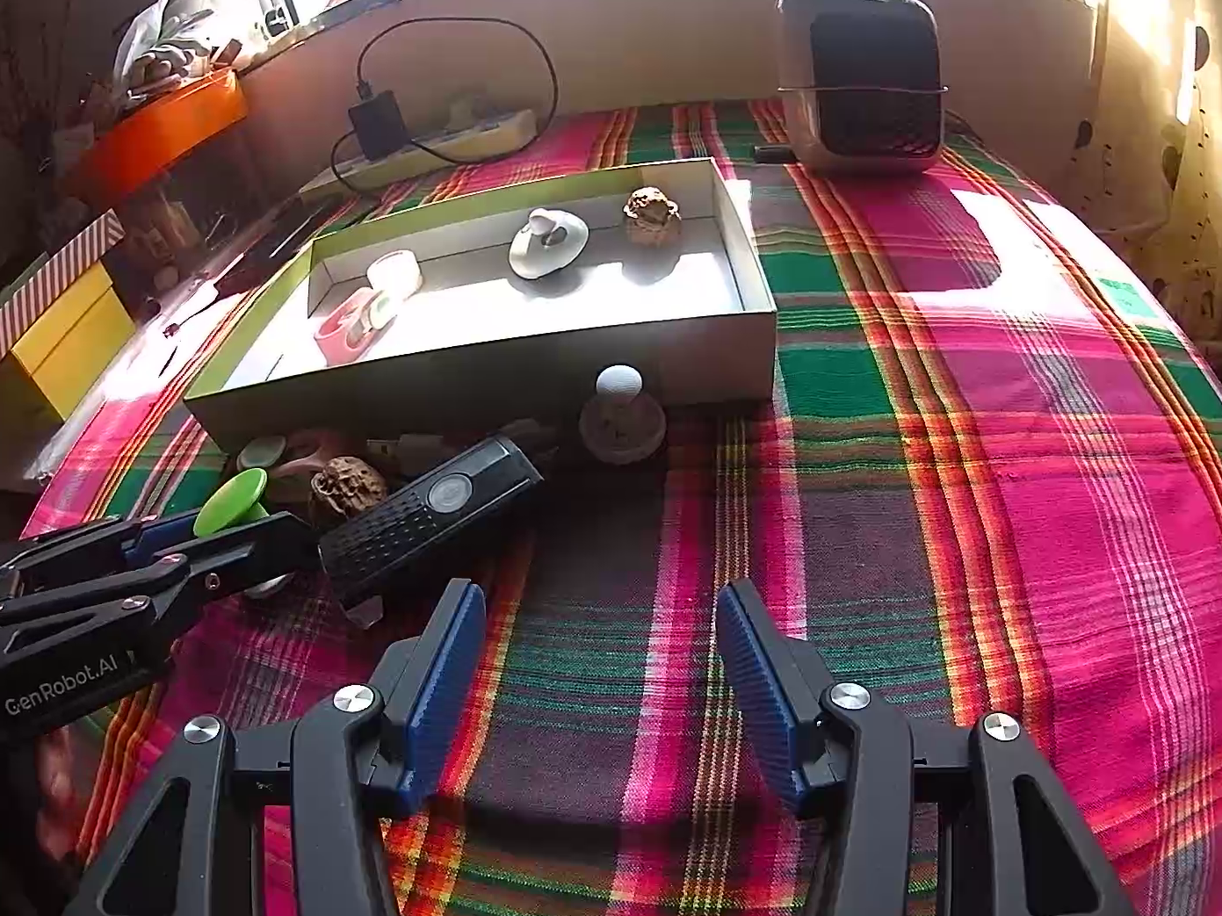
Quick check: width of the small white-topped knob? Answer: Around 25 mm.
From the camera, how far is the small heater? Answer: Around 240 mm.
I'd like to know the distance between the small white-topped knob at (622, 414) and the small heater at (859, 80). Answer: Around 278 mm.
